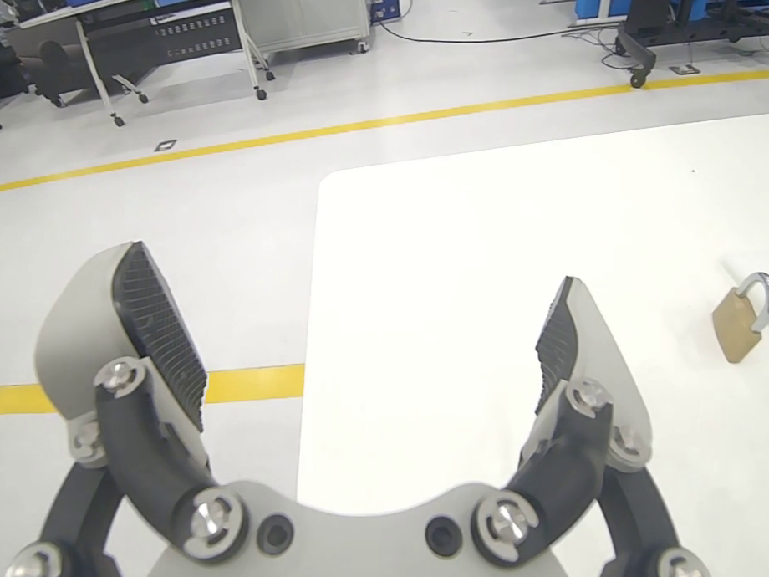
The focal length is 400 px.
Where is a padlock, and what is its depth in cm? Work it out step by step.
Position in the image: (737, 328)
Endpoints: (724, 298), (763, 329)
Apparent span = sqrt((763 - 724)^2 + (329 - 298)^2) = 50 px
Physical span ≈ 3.2 cm
Depth = focal length * physical span / apparent span = 400 * 3.2 / 50 = 25.6 cm
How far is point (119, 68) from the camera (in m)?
2.71
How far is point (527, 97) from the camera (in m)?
2.07
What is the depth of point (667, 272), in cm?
33.6
